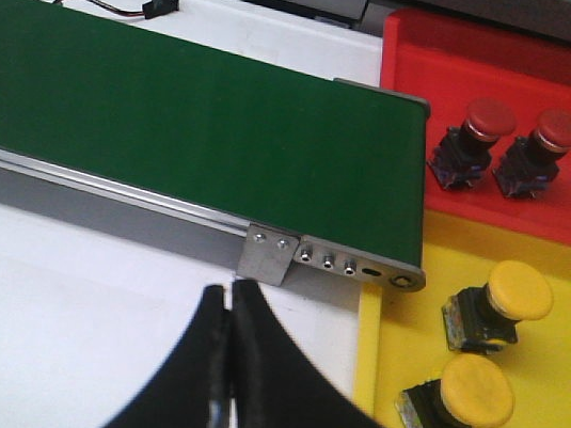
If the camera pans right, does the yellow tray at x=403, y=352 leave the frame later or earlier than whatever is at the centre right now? Later
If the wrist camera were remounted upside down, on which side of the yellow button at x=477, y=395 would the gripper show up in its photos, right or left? Right
